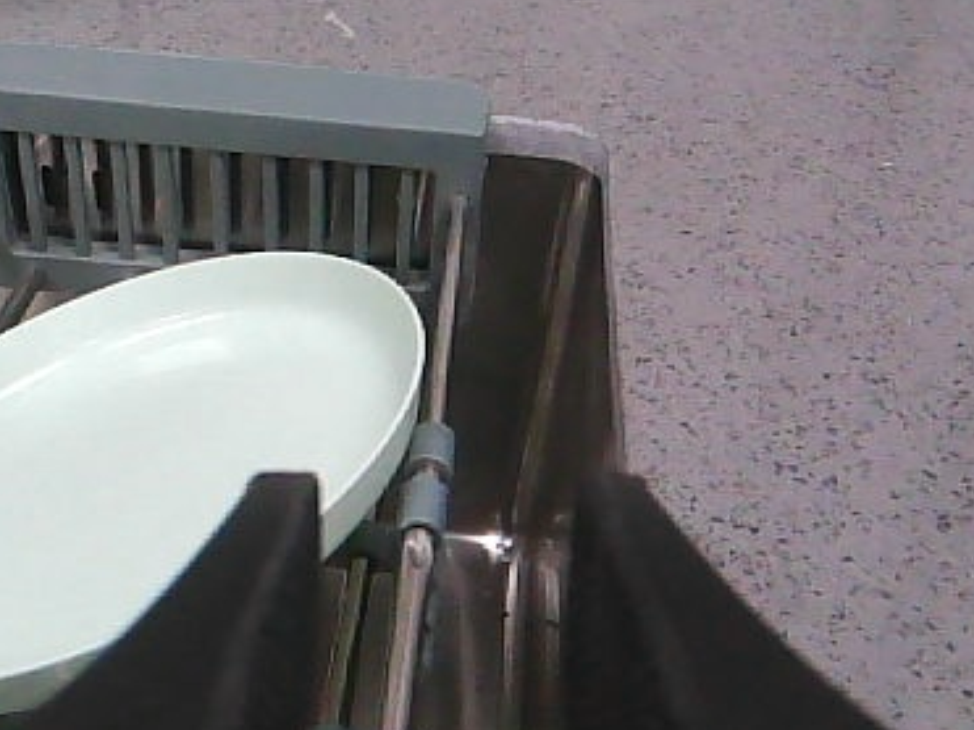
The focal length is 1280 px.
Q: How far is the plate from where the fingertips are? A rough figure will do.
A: Straight-line range from the fingertips to the plate: 288 mm.
